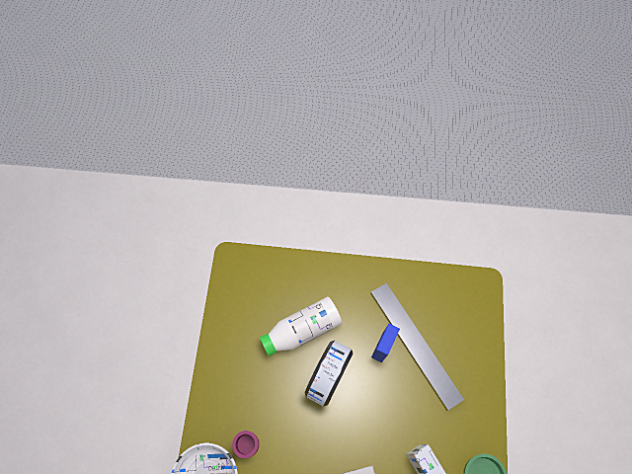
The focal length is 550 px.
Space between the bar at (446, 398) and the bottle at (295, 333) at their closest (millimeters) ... 64
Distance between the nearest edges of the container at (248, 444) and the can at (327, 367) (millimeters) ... 84
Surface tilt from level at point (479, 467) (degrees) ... 0
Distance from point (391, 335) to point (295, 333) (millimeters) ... 133
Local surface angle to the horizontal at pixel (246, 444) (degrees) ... 0
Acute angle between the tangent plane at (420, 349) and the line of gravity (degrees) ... 90
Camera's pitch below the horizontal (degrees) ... 69
